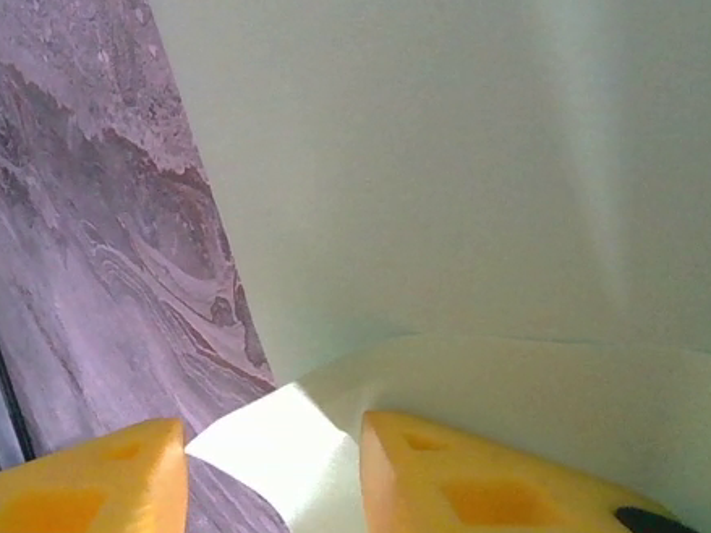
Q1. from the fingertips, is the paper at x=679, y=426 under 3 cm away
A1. Nope.

